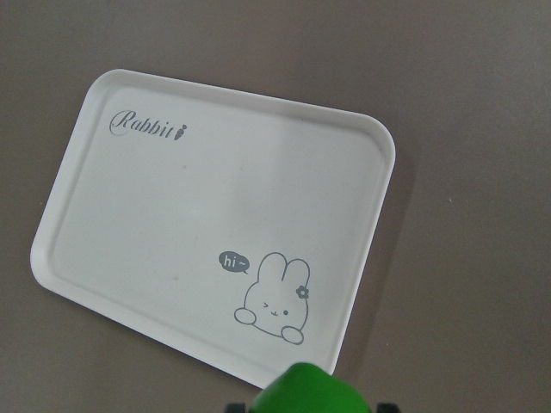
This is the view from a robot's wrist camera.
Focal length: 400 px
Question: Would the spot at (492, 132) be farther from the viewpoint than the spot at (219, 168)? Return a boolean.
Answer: false

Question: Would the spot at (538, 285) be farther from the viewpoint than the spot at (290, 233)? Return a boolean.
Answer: false

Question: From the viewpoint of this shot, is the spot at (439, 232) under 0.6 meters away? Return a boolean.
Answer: true

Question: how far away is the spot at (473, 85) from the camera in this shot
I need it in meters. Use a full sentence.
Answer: The range from the camera to the spot at (473, 85) is 0.300 meters.

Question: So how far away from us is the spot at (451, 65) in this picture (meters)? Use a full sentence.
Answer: In camera coordinates, the spot at (451, 65) has a depth of 0.308 meters.

